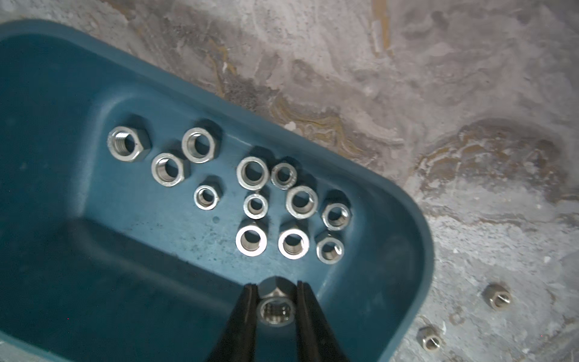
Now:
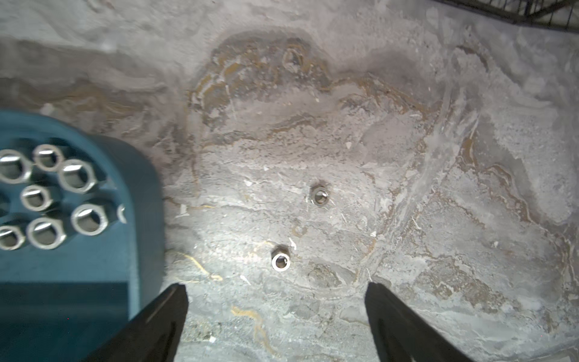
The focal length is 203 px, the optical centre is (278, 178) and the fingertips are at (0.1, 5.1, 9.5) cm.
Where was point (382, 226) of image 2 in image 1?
[538, 346]
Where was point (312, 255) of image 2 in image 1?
[456, 346]
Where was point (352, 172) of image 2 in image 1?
[536, 285]
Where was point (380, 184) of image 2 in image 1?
[558, 307]
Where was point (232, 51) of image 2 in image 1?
[480, 132]
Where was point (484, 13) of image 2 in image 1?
out of view
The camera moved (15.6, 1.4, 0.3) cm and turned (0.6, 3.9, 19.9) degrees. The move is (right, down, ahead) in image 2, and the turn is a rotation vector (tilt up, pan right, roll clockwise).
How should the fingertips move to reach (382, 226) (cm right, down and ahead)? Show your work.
Match in image 1: (538, 346)
Lens distortion: small
Without the rotation = (538, 346) rotated by (-0.6, -3.9, -19.9) degrees = (543, 246)
Shift in x = 543 − 382 = 161 px
Pixels from centre = 543 − 278 = 265 px
Depth = (focal length × move right − pixels from centre × move ahead) / shift = (203 × 15.6 − 265 × 0.3) / 161 = (3166.8 − 79.5) / 161 = 3087.3 / 161 = 19.2 cm
Right of the camera ≈ 9.9 cm
Down from the camera ≈ 4.2 cm
Offset = (right, down, depth) − fingertips = (9.9, 4.2, 19.2) − (0.1, 5.1, 9.5) = (9.8, -0.9, 9.7) cm
Between the fingers? no
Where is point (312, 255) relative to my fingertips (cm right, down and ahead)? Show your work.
Match in image 1: (456, 346)
Lens distortion: small
Without the rotation = (456, 346) rotated by (-0.6, -3.9, -19.9) degrees = (477, 274)
Shift in x = 477 − 312 = 165 px
Pixels from centre = 477 − 278 = 199 px
Depth = (focal length × move right − pixels from centre × move ahead) / shift = (203 × 15.6 − 199 × 0.3) / 165 = (3166.8 − 59.7) / 165 = 3107.1 / 165 = 18.8 cm
Right of the camera ≈ 3.2 cm
Down from the camera ≈ 6.7 cm
Offset = (right, down, depth) − fingertips = (3.2, 6.7, 18.8) − (0.1, 5.1, 9.5) = (3.1, 1.6, 9.3) cm
Between the fingers? no
